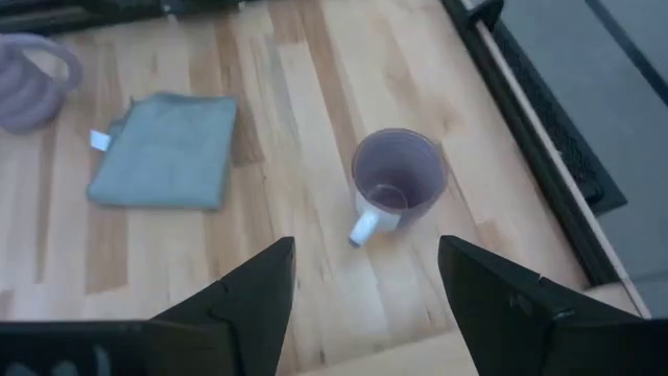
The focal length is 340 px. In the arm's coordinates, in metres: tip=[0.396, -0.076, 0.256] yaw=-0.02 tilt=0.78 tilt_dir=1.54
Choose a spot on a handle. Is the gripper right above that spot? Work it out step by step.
Handle: at (367, 222)
Going straight down, the gripper lands at: (340, 313)
Gap right in the image ≈ 0.022 m
Gap up in the image ≈ 0.070 m
Image right, in the arm's axes = (cos(yaw), sin(yaw)) = (cos(-0.02), sin(-0.02)) = (1.000, -0.020)
Image up, in the arm's axes = (-sin(yaw), cos(yaw)) = (0.020, 1.000)
Move = gap right × image right + gap up × image up = 0.022 × (1.000, -0.020) + 0.070 × (0.020, 1.000) = (0.023, 0.070) m
New position = tip + move = (0.396, -0.076) + (0.023, 0.070) = (0.419, -0.006) m
Length of the move = √(0.023² + 0.070²) = 0.074 m
Lined up (within 0.02 m)? 0.074 ≥ 0.02, so no
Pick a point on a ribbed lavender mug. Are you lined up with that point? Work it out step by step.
Ribbed lavender mug: at (400, 175)
Going straight down, the gripper lands at: (340, 313)
Gap right in the image ≈ 0.064 m
Gap up in the image ≈ 0.141 m
Image right, in the arm's axes = (cos(yaw), sin(yaw)) = (cos(-0.02), sin(-0.02)) = (1.000, -0.020)
Image up, in the arm's axes = (-sin(yaw), cos(yaw)) = (0.020, 1.000)
Move = gap right × image right + gap up × image up = 0.064 × (1.000, -0.020) + 0.141 × (0.020, 1.000) = (0.067, 0.140) m
New position = tip + move = (0.396, -0.076) + (0.067, 0.140) = (0.463, 0.064) m
Length of the move = √(0.067² + 0.140²) = 0.155 m
Lined up (within 0.02 m)? 0.155 ≥ 0.02, so no
